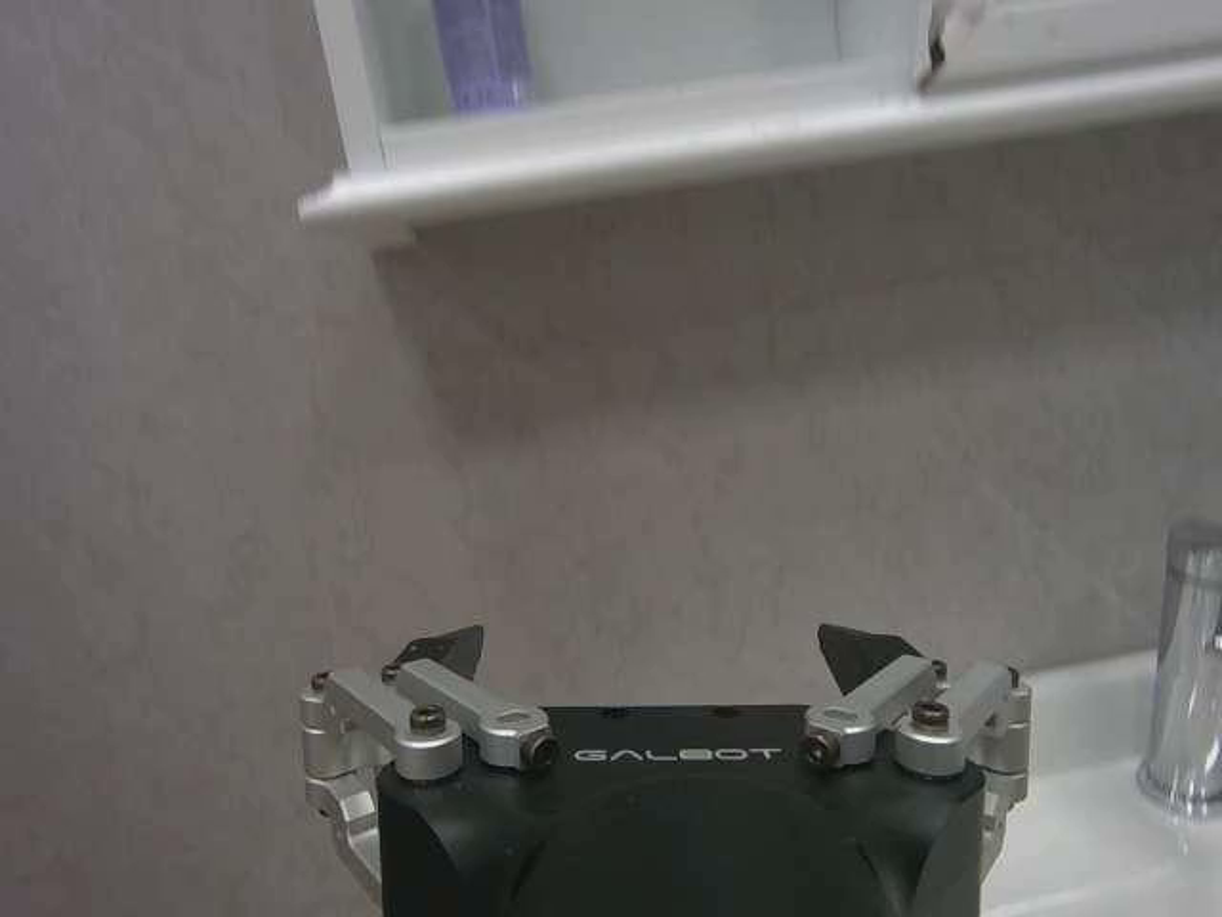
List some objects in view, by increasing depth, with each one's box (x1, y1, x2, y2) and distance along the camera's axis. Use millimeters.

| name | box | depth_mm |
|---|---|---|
| purple bottle | [433, 0, 531, 113] | 372 |
| white wall cabinet | [300, 0, 1222, 245] | 443 |

